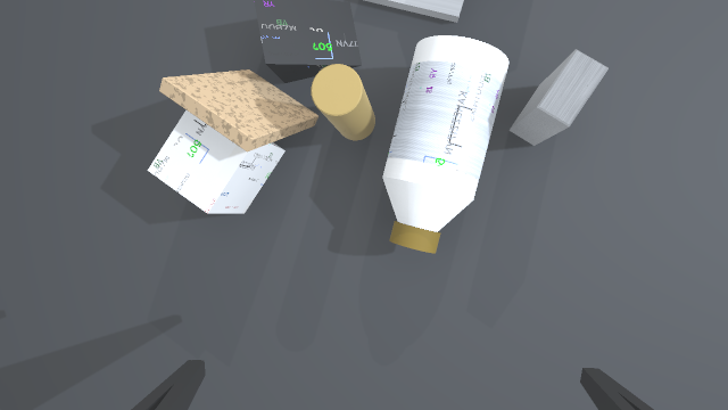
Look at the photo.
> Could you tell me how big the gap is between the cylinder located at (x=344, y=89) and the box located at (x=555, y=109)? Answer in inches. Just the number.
4
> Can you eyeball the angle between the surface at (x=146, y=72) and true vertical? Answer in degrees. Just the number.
90
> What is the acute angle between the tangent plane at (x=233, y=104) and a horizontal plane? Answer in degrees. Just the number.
65
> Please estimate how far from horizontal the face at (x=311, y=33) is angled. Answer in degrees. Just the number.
35
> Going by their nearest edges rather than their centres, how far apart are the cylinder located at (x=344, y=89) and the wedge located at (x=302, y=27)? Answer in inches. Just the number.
1
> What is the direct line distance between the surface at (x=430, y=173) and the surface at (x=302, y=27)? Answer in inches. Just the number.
5
